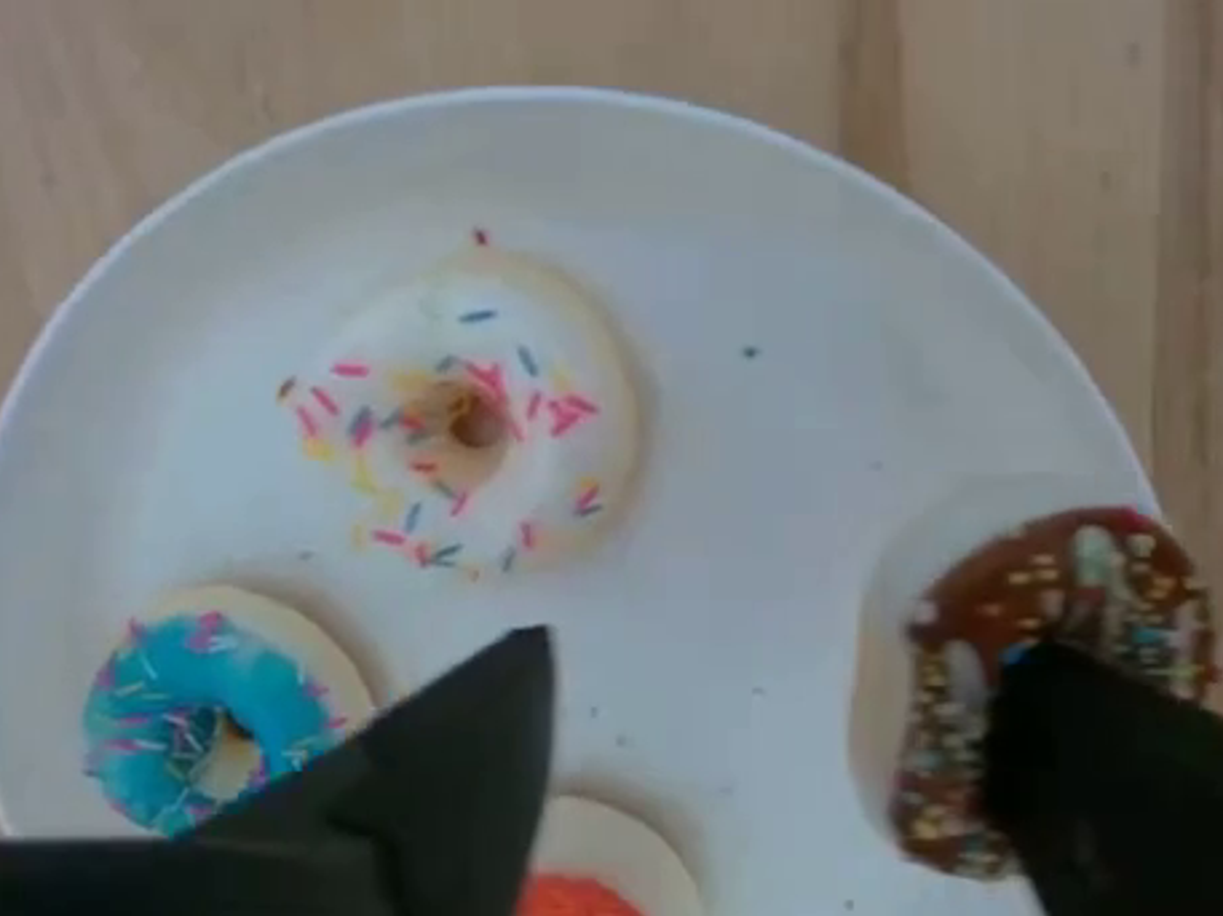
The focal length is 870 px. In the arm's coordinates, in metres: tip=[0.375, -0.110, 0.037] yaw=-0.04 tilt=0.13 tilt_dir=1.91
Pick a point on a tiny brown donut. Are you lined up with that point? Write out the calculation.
Tiny brown donut: pixel (991, 595)
Where the gripper would land: (746, 558)
Error right in the picture: about 0.022 m
Error up in the picture: about 0.014 m, ignoring height (the point only appears below the landing spot because of the viewpoint)
Picture right, in the arm's axes = (cos(yaw), sin(yaw)) = (cos(-0.04), sin(-0.04)) = (0.999, -0.040)
Picture up, in the arm's axes = (-sin(yaw), cos(yaw)) = (0.040, 0.999)
Move = error right * picture right + error up * picture up = 0.022 * (0.999, -0.040) + 0.014 * (0.040, 0.999) = (0.023, 0.013) m
Target = tip + move = (0.375, -0.110) + (0.023, 0.013) = (0.398, -0.097) m
Distance to move = sqrt(0.023^2 + 0.013^2) = 0.026 m
Lined up (within 0.02 m)? 0.026 >= 0.02, so no
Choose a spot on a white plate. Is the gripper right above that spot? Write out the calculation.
White plate: pixel (750, 322)
Where the gripper would land: (746, 558)
Error right in the picture: about -0.001 m
Error up in the picture: about 0.039 m
Picture right, in the arm's axes = (cos(yaw), sin(yaw)) = (cos(-0.04), sin(-0.04)) = (0.999, -0.040)
Picture up, in the arm's axes = (-sin(yaw), cos(yaw)) = (0.040, 0.999)
Move = error right * picture right + error up * picture up = -0.001 * (0.999, -0.040) + 0.039 * (0.040, 0.999) = (0.001, 0.039) m
Target = tip + move = (0.375, -0.110) + (0.001, 0.039) = (0.376, -0.071) m
Distance to move = sqrt(0.001^2 + 0.039^2) = 0.039 m
Lined up (within 0.02 m)? 0.039 >= 0.02, so no
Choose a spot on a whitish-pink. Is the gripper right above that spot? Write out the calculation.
Whitish-pink: pixel (461, 443)
Where the gripper would land: (746, 558)
Error right in the picture: about -0.044 m
Error up in the picture: about 0.021 m
Picture right, in the arm's axes = (cos(yaw), sin(yaw)) = (cos(-0.04), sin(-0.04)) = (0.999, -0.040)
Picture up, in the arm's axes = (-sin(yaw), cos(yaw)) = (0.040, 0.999)
Move = error right * picture right + error up * picture up = -0.044 * (0.999, -0.040) + 0.021 * (0.040, 0.999) = (-0.043, 0.023) m
Target = tip + move = (0.375, -0.110) + (-0.043, 0.023) = (0.332, -0.087) m
Distance to move = sqrt((-0.043)^2 + 0.023^2) = 0.049 m
Lined up (within 0.02 m)? 0.049 >= 0.02, so no
